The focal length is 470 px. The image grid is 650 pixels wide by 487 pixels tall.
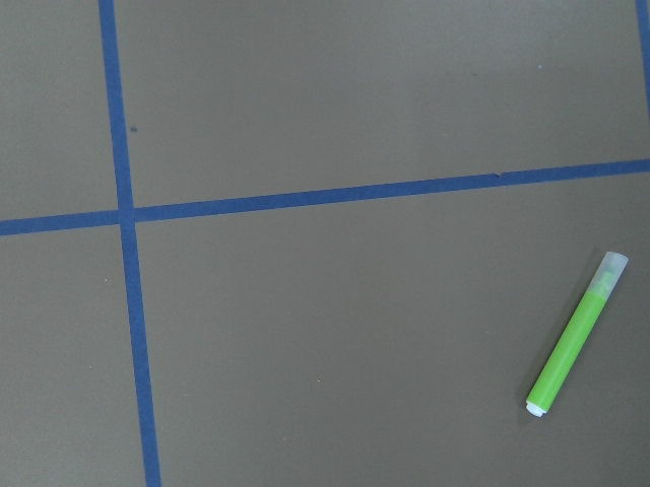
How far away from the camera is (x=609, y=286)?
348 mm

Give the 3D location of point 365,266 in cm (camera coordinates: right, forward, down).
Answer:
(2.9, 34.3, 1.5)

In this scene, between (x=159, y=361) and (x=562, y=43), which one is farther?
(x=562, y=43)

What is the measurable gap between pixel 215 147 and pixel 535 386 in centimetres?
29.0

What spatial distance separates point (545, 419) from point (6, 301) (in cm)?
39.4

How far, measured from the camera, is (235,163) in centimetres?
33.5

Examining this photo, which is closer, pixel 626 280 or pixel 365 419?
pixel 365 419

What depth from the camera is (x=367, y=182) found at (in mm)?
345

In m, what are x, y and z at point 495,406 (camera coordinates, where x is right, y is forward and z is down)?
(0.126, 0.350, 0.120)

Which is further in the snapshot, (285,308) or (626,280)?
(626,280)

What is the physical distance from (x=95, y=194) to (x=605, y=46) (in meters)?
0.398

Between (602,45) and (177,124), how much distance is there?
330mm

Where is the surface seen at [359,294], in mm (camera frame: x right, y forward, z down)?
(25, 342, 36)

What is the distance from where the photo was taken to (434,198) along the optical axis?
34.9 centimetres

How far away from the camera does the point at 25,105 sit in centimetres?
32.2

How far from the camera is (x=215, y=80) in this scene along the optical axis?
335 millimetres

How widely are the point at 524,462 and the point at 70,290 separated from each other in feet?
1.148

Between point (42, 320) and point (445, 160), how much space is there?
30.6 cm

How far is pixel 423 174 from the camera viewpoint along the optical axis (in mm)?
349

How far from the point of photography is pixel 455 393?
0.347 meters

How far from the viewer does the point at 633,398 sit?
1.184 ft
